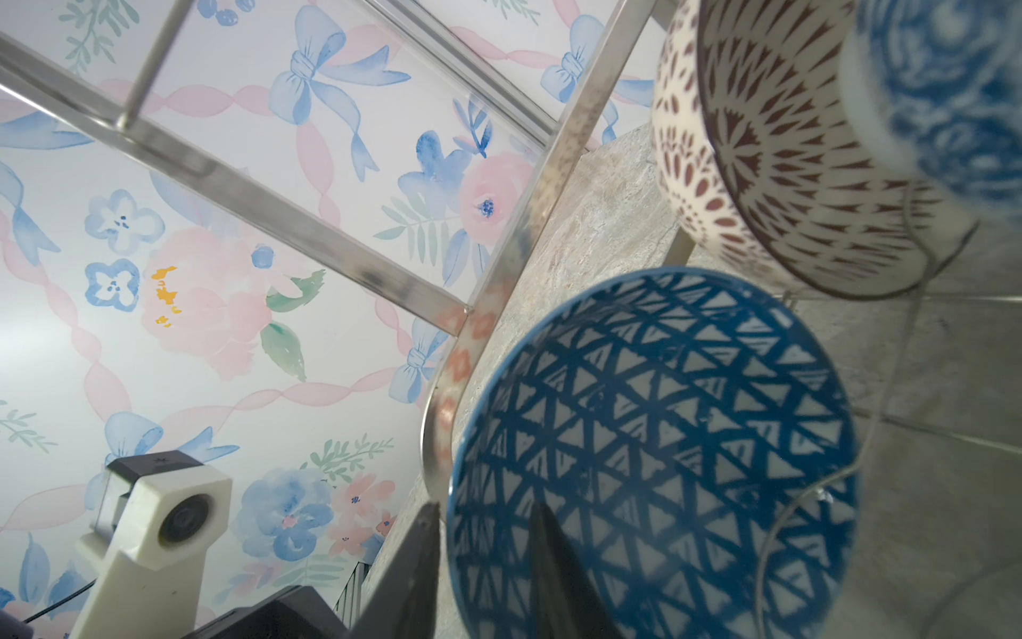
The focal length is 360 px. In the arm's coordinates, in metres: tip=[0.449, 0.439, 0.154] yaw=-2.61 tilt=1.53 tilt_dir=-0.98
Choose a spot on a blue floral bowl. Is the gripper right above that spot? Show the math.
Blue floral bowl: pixel (661, 414)
Going straight down, the gripper lands at: (490, 524)
Offset right in the picture ≈ 0.036 m
Offset up in the picture ≈ 0.036 m
Picture right, in the arm's axes = (cos(yaw), sin(yaw)) = (cos(-2.61), sin(-2.61)) = (-0.862, -0.507)
Picture up, in the arm's axes = (-sin(yaw), cos(yaw)) = (0.507, -0.862)
Move = offset right * picture right + offset up * picture up = 0.036 * (-0.862, -0.507) + 0.036 * (0.507, -0.862) = (-0.013, -0.049) m
Target = tip + move = (0.449, 0.439) + (-0.013, -0.049) = (0.436, 0.390) m
Distance to move = sqrt((-0.013)^2 + (-0.049)^2) = 0.051 m
Lined up (within 0.02 m)? 0.051 >= 0.02, so no
